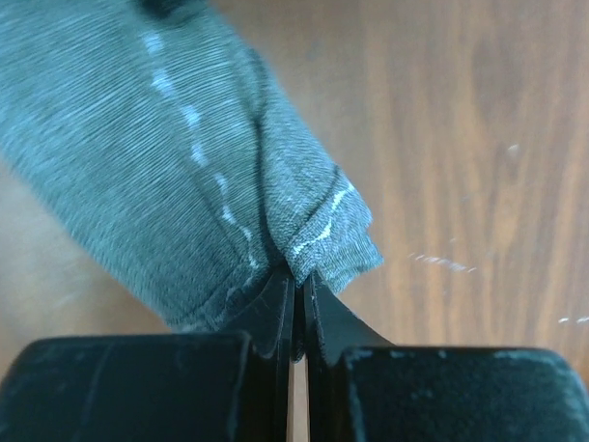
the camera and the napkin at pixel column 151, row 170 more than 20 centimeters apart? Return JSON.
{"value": false}

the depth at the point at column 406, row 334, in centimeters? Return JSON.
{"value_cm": 19.8}

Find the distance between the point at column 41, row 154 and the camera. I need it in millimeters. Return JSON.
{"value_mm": 104}

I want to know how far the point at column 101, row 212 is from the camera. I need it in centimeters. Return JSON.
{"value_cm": 11.5}

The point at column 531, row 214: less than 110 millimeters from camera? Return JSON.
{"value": false}

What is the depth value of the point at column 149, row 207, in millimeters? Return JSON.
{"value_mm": 118}

